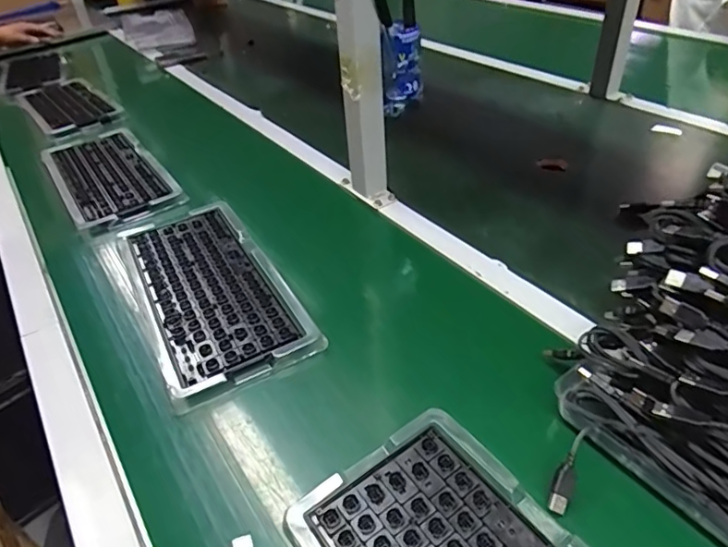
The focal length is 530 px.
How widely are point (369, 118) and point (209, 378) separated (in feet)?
1.279

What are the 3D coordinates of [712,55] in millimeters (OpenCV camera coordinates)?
(856, -534, 1300)

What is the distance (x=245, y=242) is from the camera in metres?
0.705

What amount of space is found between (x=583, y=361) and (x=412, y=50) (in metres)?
0.428

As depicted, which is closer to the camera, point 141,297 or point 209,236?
point 141,297

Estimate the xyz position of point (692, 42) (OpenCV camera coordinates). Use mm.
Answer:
(845, -595, 1363)

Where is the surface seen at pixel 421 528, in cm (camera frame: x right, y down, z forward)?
(4.1, 18.2, 37.8)

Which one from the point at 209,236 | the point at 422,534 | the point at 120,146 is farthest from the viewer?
the point at 120,146

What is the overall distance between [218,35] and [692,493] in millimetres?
2337

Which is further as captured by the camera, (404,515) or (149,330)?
(149,330)

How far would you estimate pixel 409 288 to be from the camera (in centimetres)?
86.7

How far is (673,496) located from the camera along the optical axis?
14.99 inches

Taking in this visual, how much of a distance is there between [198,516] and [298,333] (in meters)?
0.195

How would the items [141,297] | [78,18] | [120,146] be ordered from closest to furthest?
[141,297], [120,146], [78,18]

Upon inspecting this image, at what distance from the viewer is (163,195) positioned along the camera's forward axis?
810mm

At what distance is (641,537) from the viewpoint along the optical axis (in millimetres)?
559

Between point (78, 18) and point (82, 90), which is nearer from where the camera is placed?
point (82, 90)

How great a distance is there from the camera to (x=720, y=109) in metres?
1.340

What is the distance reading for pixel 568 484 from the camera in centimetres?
39.2

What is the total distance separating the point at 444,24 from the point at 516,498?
1.648 meters

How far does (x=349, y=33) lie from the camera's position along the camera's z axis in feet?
2.064

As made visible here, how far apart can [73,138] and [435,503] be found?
1079 millimetres

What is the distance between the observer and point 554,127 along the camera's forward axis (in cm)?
105.1
